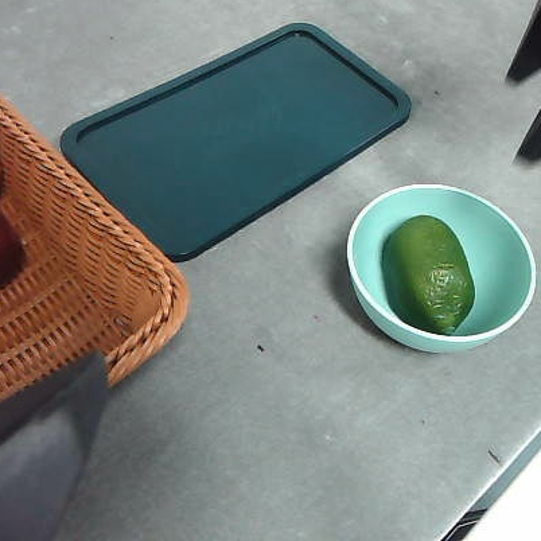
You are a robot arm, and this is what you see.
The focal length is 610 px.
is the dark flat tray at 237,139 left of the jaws yes
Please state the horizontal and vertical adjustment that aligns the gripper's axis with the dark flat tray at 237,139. left 8.2 centimetres; down 4.4 centimetres
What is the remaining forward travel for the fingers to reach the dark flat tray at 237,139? 39.0 centimetres
